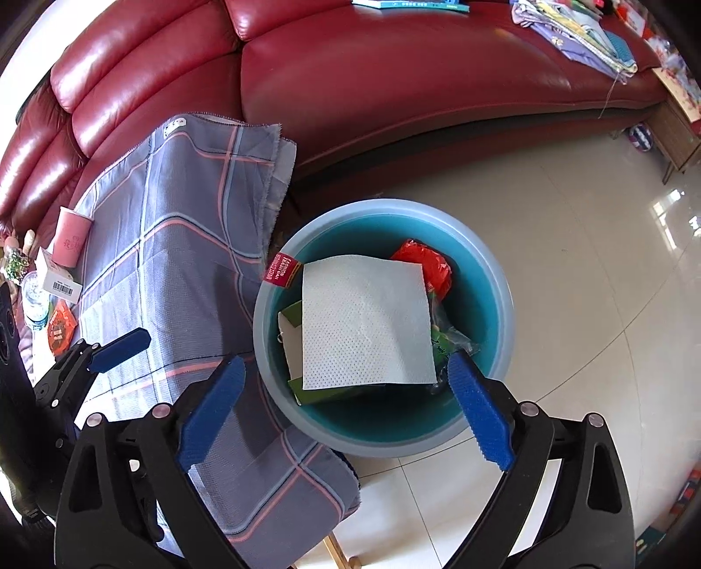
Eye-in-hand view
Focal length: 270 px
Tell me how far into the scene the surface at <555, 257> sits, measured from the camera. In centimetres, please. 59.0 centimetres.
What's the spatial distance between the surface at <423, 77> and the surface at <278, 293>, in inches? 16.2 inches.
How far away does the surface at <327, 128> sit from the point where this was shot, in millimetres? 363 millimetres.
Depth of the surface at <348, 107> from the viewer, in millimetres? 350 millimetres.
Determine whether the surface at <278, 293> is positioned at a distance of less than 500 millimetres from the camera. Yes.
